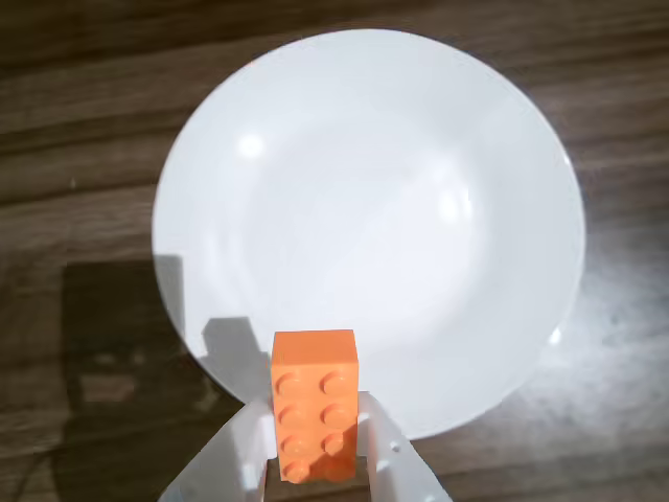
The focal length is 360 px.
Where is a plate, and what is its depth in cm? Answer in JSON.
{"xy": [418, 158], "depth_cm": 17.5}
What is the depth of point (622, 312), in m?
0.161
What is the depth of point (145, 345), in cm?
17.5
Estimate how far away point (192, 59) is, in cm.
20.1
